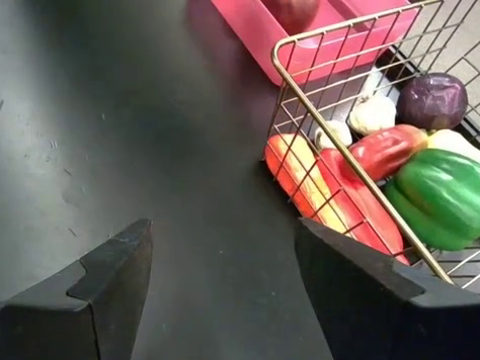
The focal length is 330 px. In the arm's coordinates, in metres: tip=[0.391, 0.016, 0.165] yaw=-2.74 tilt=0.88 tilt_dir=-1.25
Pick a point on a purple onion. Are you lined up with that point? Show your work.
Purple onion: pixel (431, 100)
Going straight down, the gripper lands at: (193, 311)
Offset right in the picture ≈ 0.244 m
Offset up in the picture ≈ 0.203 m
Picture right, in the arm's axes = (cos(yaw), sin(yaw)) = (cos(-2.74), sin(-2.74)) = (-0.920, -0.391)
Picture up, in the arm's axes = (-sin(yaw), cos(yaw)) = (0.391, -0.920)
Move = offset right × picture right + offset up × picture up = 0.244 × (-0.920, -0.391) + 0.203 × (0.391, -0.920) = (-0.145, -0.282) m
New position = tip + move = (0.391, 0.016) + (-0.145, -0.282) = (0.246, -0.266) m
Distance to move = √((-0.145)² + (-0.282)²) = 0.317 m
Lined up (within 0.02 m)? 0.317 ≥ 0.02, so no
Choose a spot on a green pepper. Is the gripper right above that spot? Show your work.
Green pepper: pixel (444, 197)
Going straight down, the gripper lands at: (193, 311)
Offset right in the picture ≈ 0.197 m
Offset up in the picture ≈ 0.079 m
Picture right, in the arm's axes = (cos(yaw), sin(yaw)) = (cos(-2.74), sin(-2.74)) = (-0.920, -0.391)
Picture up, in the arm's axes = (-sin(yaw), cos(yaw)) = (0.391, -0.920)
Move = offset right × picture right + offset up × picture up = 0.197 × (-0.920, -0.391) + 0.079 × (0.391, -0.920) = (-0.150, -0.150) m
New position = tip + move = (0.391, 0.016) + (-0.150, -0.150) = (0.241, -0.134) m
Distance to move = √((-0.150)² + (-0.150)²) = 0.212 m
Lined up (within 0.02 m)? 0.212 ≥ 0.02, so no
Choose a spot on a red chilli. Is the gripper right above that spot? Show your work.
Red chilli: pixel (384, 152)
Going straight down, the gripper lands at: (193, 311)
Offset right in the picture ≈ 0.169 m
Offset up in the picture ≈ 0.131 m
Picture right, in the arm's axes = (cos(yaw), sin(yaw)) = (cos(-2.74), sin(-2.74)) = (-0.920, -0.391)
Picture up, in the arm's axes = (-sin(yaw), cos(yaw)) = (0.391, -0.920)
Move = offset right × picture right + offset up × picture up = 0.169 × (-0.920, -0.391) + 0.131 × (0.391, -0.920) = (-0.104, -0.187) m
New position = tip + move = (0.391, 0.016) + (-0.104, -0.187) = (0.287, -0.171) m
Distance to move = √((-0.104)² + (-0.187)²) = 0.214 m
Lined up (within 0.02 m)? 0.214 ≥ 0.02, so no
